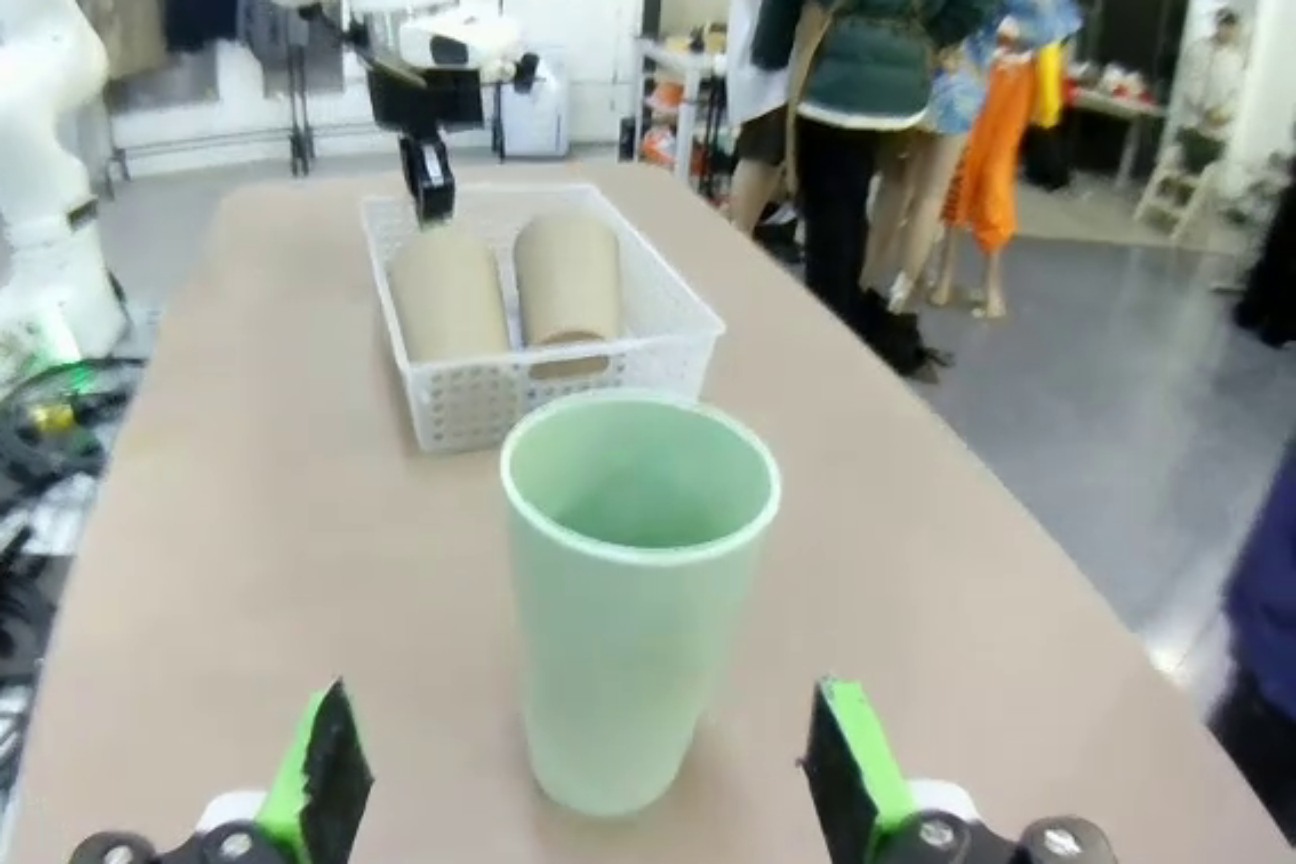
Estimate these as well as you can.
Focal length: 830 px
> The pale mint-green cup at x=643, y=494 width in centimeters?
7.2 centimeters
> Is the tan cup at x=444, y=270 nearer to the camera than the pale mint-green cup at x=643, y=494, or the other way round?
the pale mint-green cup
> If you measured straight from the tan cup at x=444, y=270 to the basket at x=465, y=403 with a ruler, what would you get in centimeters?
11.0 centimeters
